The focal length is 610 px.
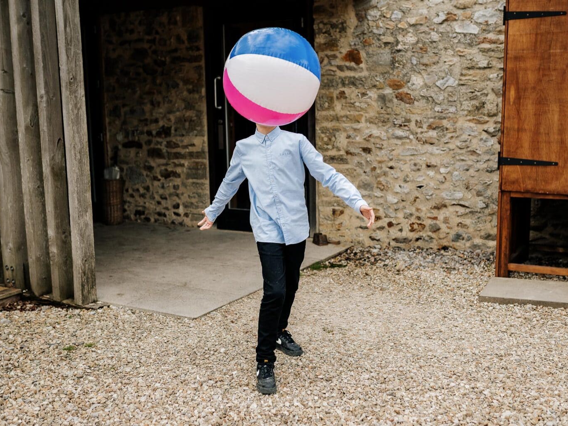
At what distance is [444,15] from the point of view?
5.41 metres

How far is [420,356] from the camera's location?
3.35 metres

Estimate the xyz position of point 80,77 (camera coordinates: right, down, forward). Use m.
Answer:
(-1.35, -0.90, 4.04)

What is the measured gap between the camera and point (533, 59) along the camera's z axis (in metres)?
4.38

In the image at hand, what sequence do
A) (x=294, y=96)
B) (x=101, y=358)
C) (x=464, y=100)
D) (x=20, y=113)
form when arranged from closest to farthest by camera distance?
(x=294, y=96) < (x=101, y=358) < (x=20, y=113) < (x=464, y=100)

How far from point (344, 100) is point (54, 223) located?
2999 mm

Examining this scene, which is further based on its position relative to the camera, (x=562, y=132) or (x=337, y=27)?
(x=337, y=27)

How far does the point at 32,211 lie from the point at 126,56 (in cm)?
347

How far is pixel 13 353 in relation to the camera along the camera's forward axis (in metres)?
3.46

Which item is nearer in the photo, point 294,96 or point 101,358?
point 294,96

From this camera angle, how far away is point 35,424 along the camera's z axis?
2.68m

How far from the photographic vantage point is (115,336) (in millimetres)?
3710

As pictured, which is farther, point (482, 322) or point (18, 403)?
point (482, 322)

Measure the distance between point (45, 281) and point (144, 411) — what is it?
6.38 feet

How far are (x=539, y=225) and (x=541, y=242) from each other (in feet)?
0.50

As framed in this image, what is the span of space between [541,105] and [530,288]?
1.33 metres

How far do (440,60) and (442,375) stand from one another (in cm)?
329

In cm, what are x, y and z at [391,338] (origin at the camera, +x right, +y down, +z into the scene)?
(64, 75, 363)

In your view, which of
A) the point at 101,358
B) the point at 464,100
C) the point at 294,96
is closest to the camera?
the point at 294,96

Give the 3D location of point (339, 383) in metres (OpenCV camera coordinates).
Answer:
(0.28, 0.84, 3.01)

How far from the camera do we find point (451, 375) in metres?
3.08

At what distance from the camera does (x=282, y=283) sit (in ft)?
9.58

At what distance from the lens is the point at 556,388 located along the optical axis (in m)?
2.92
